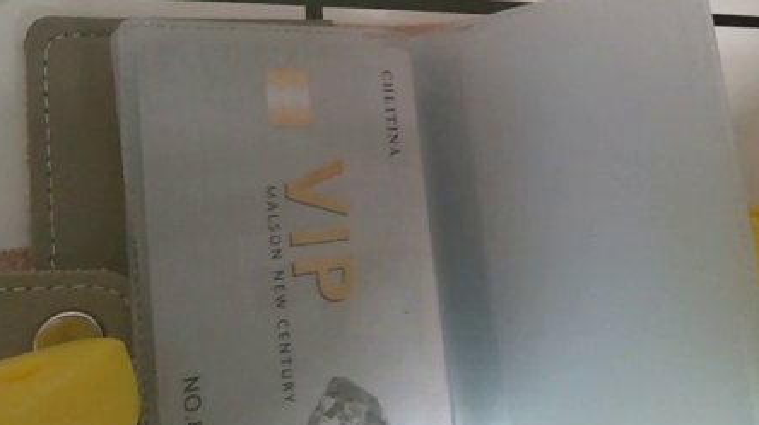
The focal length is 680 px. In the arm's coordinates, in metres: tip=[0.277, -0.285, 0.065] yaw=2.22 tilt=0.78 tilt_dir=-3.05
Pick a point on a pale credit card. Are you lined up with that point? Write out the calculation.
Pale credit card: pixel (260, 366)
Where the gripper would land if lowered straight down: (363, 337)
Gap right in the image ~ -0.019 m
Gap up in the image ~ -0.004 m
Image right, in the arm's axes = (cos(yaw), sin(yaw)) = (cos(2.22), sin(2.22)) = (-0.605, 0.797)
Image up, in the arm's axes = (-sin(yaw), cos(yaw)) = (-0.797, -0.605)
Move = gap right * image right + gap up * image up = -0.019 * (-0.605, 0.797) + (-0.004) * (-0.797, -0.605) = (0.015, -0.013) m
Target = tip + move = (0.277, -0.285) + (0.015, -0.013) = (0.292, -0.298) m
Distance to move = sqrt(0.015**2 + (-0.013)**2) = 0.01985 m
Lined up (within 0.02 m)? 0.01985 < 0.02, so yes
